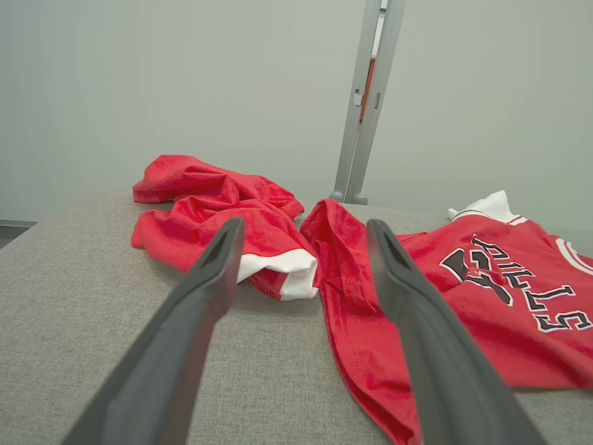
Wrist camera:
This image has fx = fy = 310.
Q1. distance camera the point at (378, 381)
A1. 21.9 centimeters

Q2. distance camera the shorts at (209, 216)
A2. 30.9 centimeters

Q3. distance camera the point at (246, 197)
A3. 34.3 centimeters

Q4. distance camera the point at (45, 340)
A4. 23.3 centimeters

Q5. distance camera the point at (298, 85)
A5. 68.7 centimeters

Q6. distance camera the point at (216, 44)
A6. 64.1 centimeters

